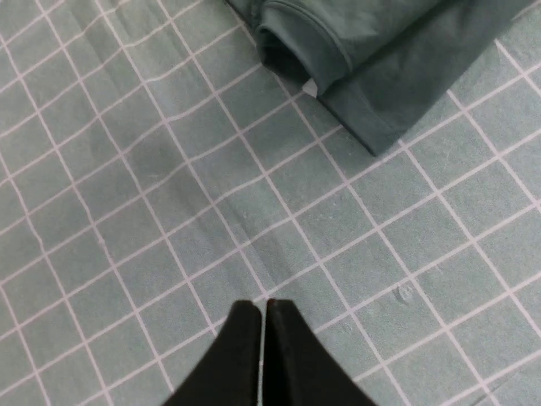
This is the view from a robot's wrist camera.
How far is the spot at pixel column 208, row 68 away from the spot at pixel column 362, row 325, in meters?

The vector from the spot at pixel column 208, row 68 to the spot at pixel column 362, row 325 has a length of 0.233 m.

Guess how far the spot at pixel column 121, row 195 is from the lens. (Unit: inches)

The spot at pixel column 121, row 195 sits 16.1 in from the camera.

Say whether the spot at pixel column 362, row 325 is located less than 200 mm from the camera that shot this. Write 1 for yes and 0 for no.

0

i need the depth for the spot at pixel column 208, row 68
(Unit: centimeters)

Measured from the camera, the spot at pixel column 208, row 68 is 41.4 cm away.

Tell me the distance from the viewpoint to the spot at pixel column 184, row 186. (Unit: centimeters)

Measured from the camera, the spot at pixel column 184, row 186 is 39.6 cm away.

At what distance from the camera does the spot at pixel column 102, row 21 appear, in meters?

From where the picture was taken, the spot at pixel column 102, row 21 is about 0.441 m away.

